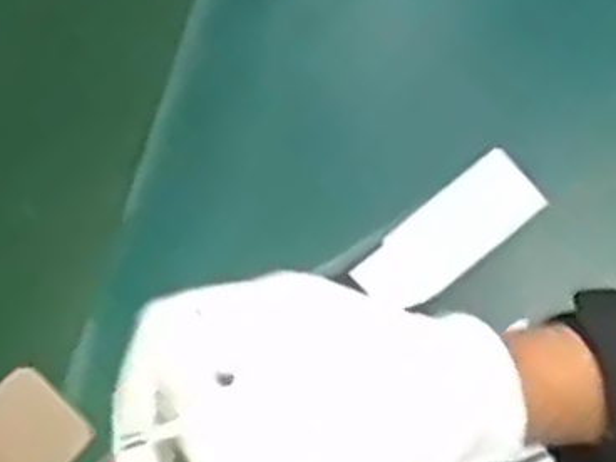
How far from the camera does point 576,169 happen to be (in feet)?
2.70

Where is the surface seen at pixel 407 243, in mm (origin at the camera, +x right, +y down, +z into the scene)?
(54, 6, 609)

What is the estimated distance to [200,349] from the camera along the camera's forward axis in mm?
335

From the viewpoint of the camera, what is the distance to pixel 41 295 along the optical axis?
784mm

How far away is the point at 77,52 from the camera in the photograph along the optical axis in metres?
0.74

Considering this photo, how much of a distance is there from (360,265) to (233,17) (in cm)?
19.6

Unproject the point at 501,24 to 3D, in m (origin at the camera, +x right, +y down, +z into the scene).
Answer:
(0.146, -0.157, 0.833)

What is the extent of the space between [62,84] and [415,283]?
298 millimetres

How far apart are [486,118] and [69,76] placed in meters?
0.32

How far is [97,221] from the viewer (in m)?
0.78

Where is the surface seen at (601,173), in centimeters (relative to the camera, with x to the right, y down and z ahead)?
(21.4, -4.3, 81.6)

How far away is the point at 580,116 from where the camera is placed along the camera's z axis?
32.30 inches

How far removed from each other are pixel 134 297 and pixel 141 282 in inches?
0.48

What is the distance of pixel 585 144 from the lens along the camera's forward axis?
0.82 metres

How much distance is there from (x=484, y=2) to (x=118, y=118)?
0.940 ft

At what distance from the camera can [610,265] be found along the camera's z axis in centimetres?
81.5

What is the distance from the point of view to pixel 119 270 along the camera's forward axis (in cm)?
78.7
